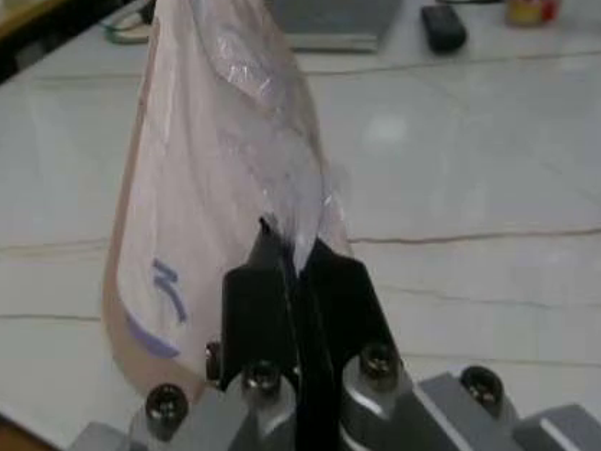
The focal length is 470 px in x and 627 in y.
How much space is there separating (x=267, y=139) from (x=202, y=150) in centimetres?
2.1

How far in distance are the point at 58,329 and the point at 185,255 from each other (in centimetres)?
26.1

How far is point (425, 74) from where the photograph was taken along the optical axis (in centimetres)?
58.4

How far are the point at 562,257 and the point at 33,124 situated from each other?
0.64 metres

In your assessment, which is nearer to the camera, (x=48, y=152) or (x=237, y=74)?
(x=237, y=74)

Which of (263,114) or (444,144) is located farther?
(444,144)

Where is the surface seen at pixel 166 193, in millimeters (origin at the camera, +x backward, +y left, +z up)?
(-148, 44, 8)

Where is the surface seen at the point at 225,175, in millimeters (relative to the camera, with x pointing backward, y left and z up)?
(-142, 23, 12)

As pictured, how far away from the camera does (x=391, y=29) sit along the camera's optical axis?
0.70m

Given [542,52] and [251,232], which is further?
[542,52]

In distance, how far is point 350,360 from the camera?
0.315ft

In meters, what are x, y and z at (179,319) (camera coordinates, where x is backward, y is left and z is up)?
(-0.144, 0.039, -0.022)

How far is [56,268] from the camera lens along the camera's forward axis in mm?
398

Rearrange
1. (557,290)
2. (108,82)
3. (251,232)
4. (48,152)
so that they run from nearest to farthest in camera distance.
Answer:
(251,232) < (557,290) < (48,152) < (108,82)

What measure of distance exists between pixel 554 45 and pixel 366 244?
0.37 m

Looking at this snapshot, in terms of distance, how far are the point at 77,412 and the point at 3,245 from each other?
21.5cm

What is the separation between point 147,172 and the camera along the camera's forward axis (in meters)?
0.15

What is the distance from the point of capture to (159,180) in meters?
0.15

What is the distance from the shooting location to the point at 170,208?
5.81 inches

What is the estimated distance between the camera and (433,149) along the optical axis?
18.57 inches

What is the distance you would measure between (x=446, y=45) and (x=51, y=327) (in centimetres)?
51.3

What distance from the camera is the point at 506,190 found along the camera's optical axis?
41.5cm

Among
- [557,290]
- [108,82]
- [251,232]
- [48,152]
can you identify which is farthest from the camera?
[108,82]
